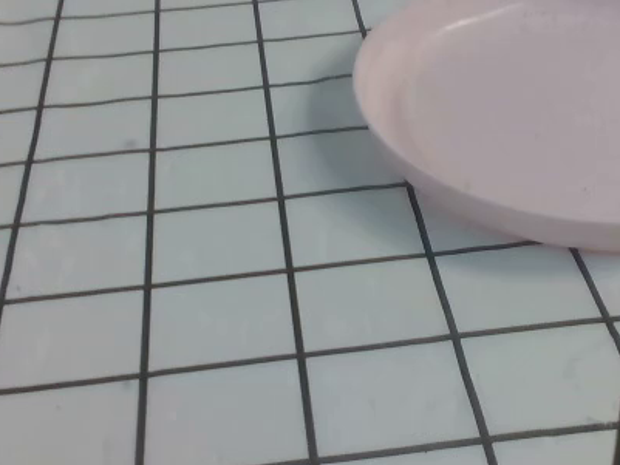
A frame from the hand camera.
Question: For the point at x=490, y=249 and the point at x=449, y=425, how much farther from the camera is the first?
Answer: Around 5.4 cm

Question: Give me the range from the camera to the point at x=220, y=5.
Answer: Around 46.5 cm

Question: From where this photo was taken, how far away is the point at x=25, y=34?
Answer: Around 45.4 cm

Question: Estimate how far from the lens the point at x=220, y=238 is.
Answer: Around 33.2 cm

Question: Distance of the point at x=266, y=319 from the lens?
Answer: Around 30.0 cm

